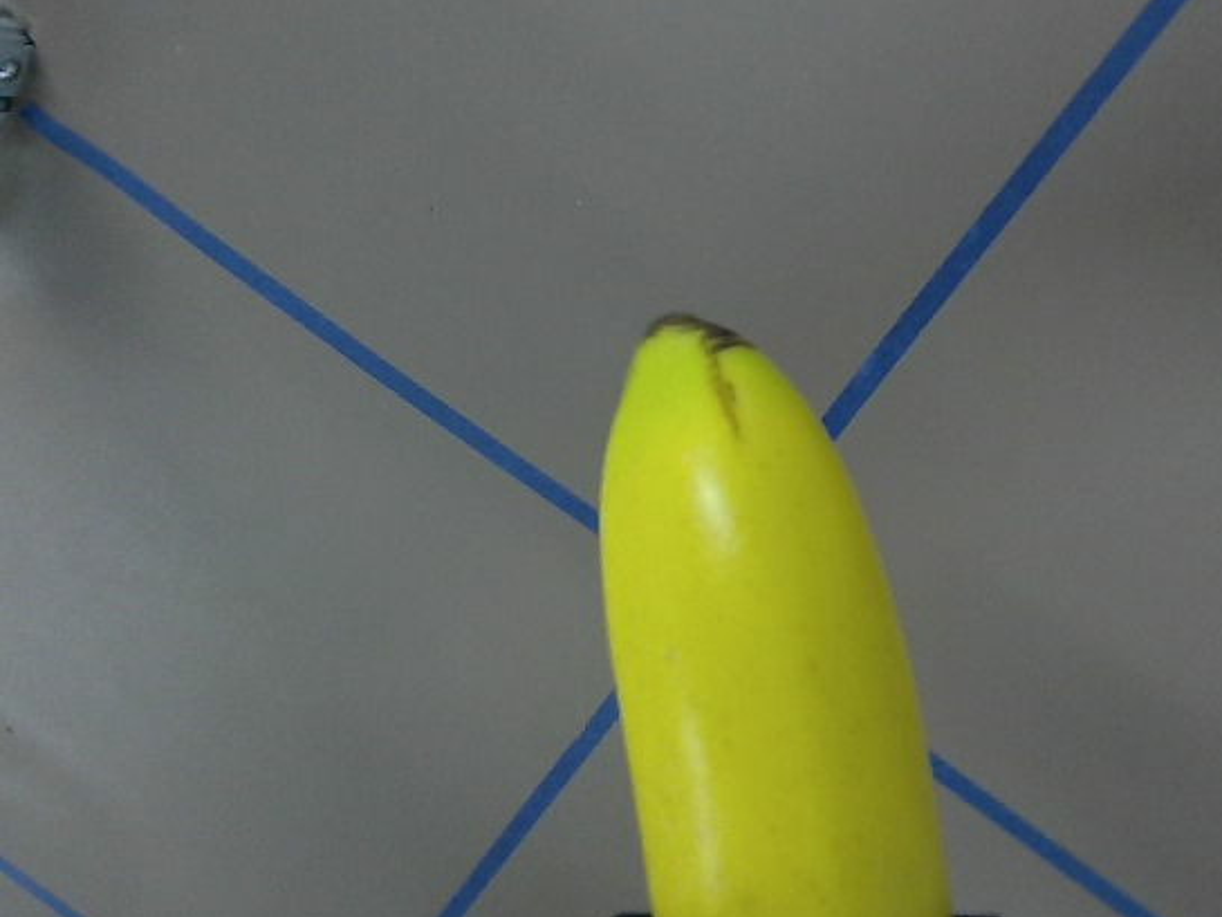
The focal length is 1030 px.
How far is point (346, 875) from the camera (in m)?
0.530
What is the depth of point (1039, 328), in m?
0.392
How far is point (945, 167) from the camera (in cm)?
38.4
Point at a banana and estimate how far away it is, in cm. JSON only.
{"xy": [785, 794], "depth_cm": 12.6}
